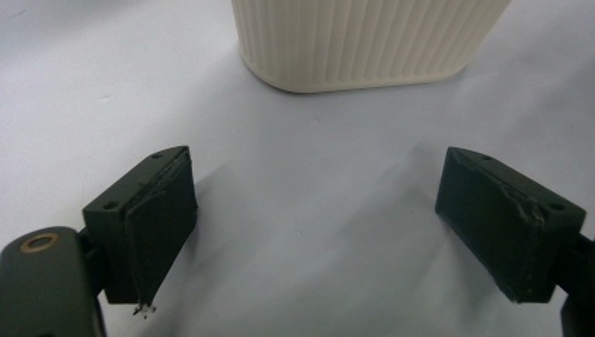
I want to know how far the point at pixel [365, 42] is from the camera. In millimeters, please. 103 mm
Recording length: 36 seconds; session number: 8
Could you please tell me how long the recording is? The recording is 36 seconds long.
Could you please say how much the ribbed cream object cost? I'm sorry, but I can't tell its price from the photo.
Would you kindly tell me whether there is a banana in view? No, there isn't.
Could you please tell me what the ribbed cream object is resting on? It is resting on a smooth, pale surface.
